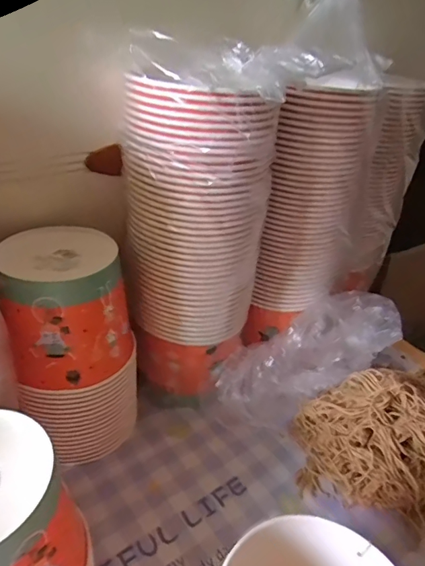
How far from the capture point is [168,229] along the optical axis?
1.582 ft

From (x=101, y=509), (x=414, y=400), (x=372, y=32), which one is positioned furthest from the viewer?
(x=372, y=32)

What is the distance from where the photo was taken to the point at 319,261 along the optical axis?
0.62 metres

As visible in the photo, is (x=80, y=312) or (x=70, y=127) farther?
(x=70, y=127)

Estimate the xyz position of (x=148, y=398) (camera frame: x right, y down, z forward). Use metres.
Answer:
(-0.092, 0.168, 0.637)

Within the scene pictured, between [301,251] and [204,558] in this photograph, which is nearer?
[204,558]

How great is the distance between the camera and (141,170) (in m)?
0.47

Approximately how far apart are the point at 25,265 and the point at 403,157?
0.55 m

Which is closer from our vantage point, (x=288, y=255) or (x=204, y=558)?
(x=204, y=558)

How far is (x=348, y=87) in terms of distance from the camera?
50.1cm

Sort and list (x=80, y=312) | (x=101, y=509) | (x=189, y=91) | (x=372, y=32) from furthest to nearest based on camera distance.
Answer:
(x=372, y=32), (x=101, y=509), (x=80, y=312), (x=189, y=91)

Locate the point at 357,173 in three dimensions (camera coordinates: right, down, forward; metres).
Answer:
(0.186, -0.141, 0.562)

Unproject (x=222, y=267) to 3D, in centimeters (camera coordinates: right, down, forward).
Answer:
(1.1, -1.9, 51.7)

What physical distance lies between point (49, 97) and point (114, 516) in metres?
0.49

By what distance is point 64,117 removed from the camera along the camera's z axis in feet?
1.70

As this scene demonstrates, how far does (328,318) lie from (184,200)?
0.26 m

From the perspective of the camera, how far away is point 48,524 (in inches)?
13.02

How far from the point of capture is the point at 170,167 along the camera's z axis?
446mm

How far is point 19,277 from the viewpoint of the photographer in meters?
0.43

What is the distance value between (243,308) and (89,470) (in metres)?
0.28

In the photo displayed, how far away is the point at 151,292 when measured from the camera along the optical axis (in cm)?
54.1

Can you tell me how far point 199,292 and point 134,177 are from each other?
0.15 meters

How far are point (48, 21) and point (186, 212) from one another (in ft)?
0.83
